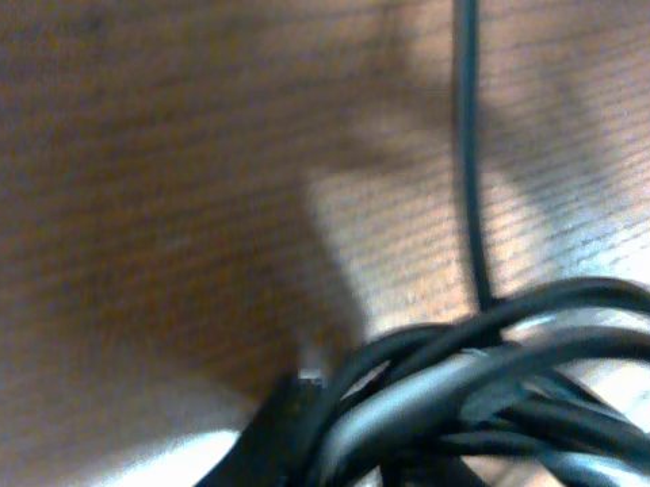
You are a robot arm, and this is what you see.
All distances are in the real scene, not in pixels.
Query: How far is point <114, 365> to point <286, 319>?
Result: 3.3 cm
Query: what is distance of point <165, 384> to the camera
Result: 8.6 cm
Query: Work out how far point <488, 42> is from the camera's viewpoint.
Result: 9.3 cm
Query: Judge whether point <286, 319> lies more than 5.1 cm away from the camera. Answer yes or no.
Result: Yes
Query: Tell me how far it is between point <359, 154> and point <115, 367>.
Result: 6.1 cm
